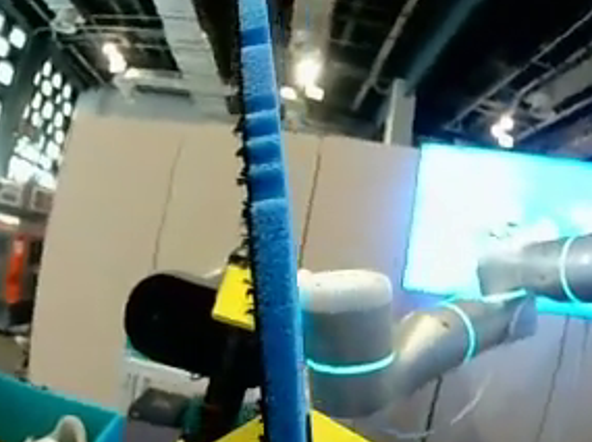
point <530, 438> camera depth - 2.05 meters
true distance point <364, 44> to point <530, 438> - 6.20 meters
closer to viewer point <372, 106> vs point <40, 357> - point <40, 357>
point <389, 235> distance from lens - 2.18 meters
